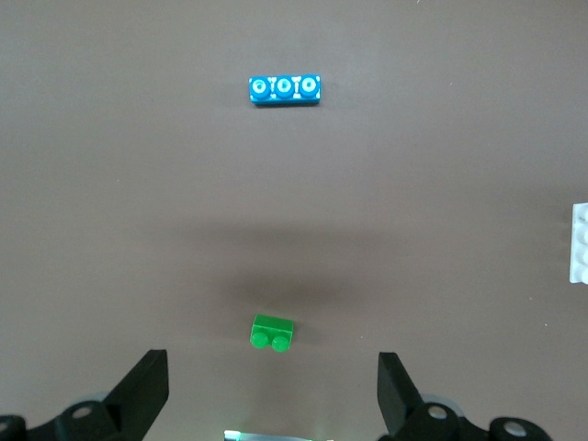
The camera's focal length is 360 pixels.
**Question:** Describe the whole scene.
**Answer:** A few plastic pieces with studs lie spread out on a plain grey-brown surface: a blue one near the top, a green one lower down, and a white one cut off by the right edge. Black gripper parts come in from the bottom corners, and a sliver of a pale object shows at the bottom edge.

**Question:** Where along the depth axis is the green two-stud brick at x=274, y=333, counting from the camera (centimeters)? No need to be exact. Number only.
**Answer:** 55

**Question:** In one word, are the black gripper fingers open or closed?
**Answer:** Open

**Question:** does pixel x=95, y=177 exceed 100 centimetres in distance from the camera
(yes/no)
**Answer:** no

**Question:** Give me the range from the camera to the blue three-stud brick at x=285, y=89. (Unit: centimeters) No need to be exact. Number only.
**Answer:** 46

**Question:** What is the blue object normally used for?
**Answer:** It is a toy brick used for building things by snapping it together with other bricks.

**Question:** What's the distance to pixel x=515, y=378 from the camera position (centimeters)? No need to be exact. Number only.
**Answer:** 60

